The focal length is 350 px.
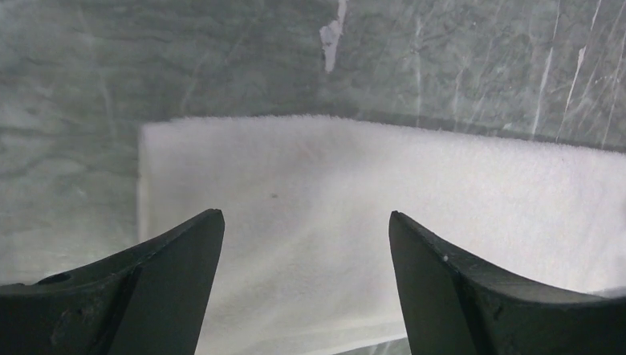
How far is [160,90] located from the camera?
16.0cm

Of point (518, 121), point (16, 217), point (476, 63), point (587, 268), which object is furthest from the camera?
point (587, 268)

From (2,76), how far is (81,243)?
77mm

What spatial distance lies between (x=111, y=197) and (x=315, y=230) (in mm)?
111

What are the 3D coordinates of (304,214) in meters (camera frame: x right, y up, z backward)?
(-0.005, -0.022, -0.209)

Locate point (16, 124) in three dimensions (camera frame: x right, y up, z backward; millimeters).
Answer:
(-122, 22, -143)

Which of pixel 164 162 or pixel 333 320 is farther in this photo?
pixel 333 320

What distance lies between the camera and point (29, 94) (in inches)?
5.58

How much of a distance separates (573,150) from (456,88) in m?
0.157

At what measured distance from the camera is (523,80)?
25.5 centimetres

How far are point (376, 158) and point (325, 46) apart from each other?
75 millimetres

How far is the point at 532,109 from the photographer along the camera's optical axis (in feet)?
0.876

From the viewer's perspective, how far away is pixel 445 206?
255mm

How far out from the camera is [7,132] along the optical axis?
142 millimetres

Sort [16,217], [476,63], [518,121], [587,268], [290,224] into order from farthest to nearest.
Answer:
[587,268], [518,121], [476,63], [290,224], [16,217]

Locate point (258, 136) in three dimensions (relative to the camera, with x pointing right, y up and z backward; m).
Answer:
(-0.029, 0.022, -0.185)

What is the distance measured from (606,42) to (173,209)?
359 millimetres

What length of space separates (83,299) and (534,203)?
13.12 inches

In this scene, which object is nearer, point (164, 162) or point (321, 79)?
point (164, 162)

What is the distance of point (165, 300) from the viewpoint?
9.5cm

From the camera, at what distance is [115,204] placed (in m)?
0.166

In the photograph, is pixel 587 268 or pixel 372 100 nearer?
pixel 372 100

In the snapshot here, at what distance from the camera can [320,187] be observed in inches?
8.20
